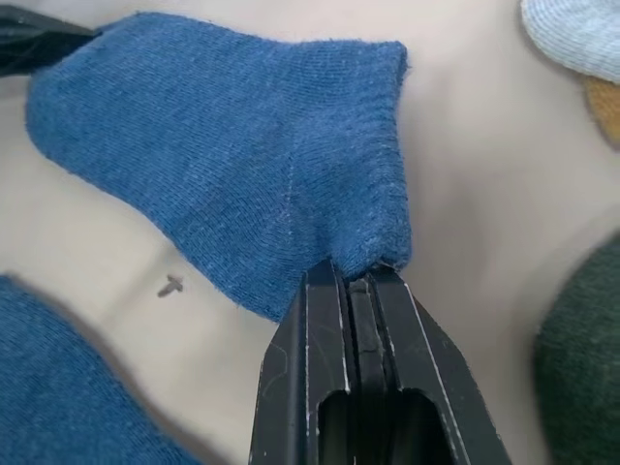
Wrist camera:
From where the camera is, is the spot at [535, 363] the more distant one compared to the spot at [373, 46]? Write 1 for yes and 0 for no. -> 0
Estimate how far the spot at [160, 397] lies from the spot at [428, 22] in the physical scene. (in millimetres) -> 146 mm
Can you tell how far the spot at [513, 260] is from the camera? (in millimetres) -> 96 mm
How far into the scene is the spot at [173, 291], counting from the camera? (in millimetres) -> 114 mm
